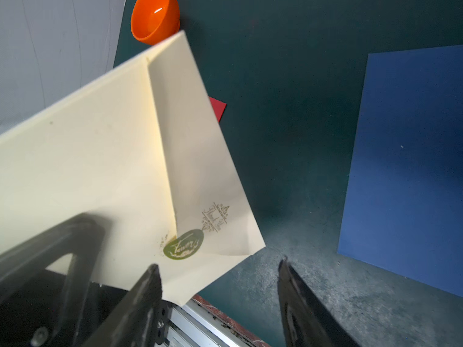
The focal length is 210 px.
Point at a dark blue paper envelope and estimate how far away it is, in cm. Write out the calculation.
Position in the image: (428, 89)
Opposite edges: (416, 280), (424, 49)
Span in pixels = √((424 − 416)² + (280 − 49)²) = 231 px
True span ≈ 21.9 cm
Depth = focal length × true span ÷ span in pixels = 210 × 21.9 ÷ 231 = 19.9 cm
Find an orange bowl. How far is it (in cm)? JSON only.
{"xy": [155, 12], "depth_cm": 42.5}
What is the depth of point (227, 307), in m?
0.297
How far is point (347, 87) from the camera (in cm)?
25.0
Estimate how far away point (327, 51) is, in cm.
26.7
